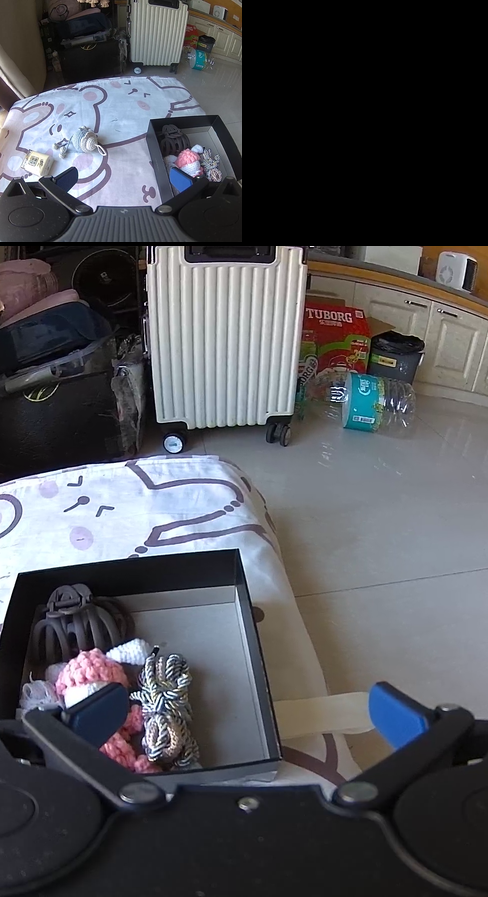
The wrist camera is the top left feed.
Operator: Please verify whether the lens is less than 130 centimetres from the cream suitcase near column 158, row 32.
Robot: Yes
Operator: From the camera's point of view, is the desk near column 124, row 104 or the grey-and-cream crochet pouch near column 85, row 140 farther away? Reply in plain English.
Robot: The desk.
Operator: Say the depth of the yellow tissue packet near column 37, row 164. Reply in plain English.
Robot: 26.1 centimetres or so.
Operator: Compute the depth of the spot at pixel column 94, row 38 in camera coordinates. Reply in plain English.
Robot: Its depth is about 66.5 centimetres.
